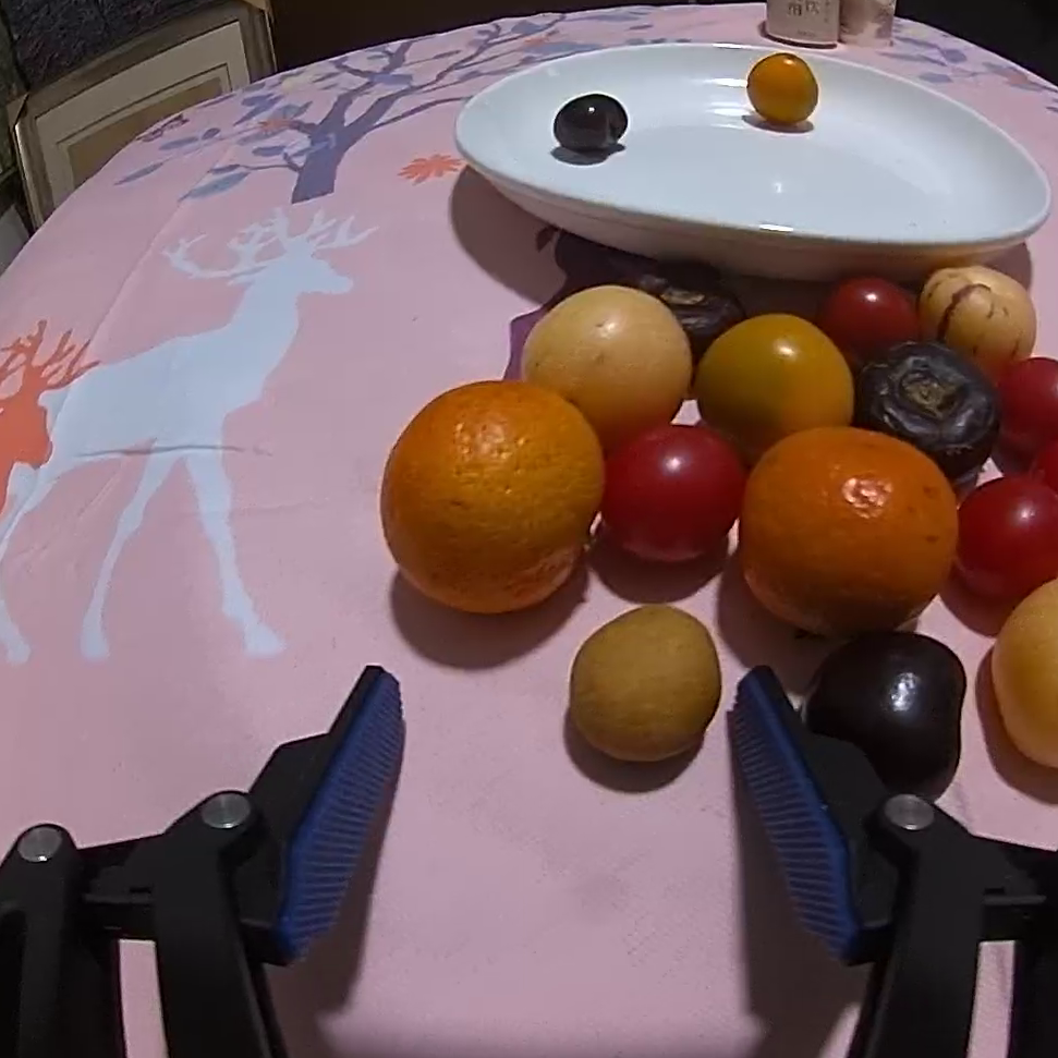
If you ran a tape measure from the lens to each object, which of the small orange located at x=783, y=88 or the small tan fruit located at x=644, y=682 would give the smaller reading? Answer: the small tan fruit
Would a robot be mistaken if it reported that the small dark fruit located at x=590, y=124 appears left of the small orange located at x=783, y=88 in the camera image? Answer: no
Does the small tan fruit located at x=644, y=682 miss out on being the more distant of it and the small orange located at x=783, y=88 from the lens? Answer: yes
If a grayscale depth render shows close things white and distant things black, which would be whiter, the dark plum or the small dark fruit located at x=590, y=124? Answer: the dark plum
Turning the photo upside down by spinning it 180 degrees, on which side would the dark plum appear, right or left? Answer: left
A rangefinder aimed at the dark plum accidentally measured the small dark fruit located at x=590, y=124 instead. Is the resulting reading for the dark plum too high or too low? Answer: too high
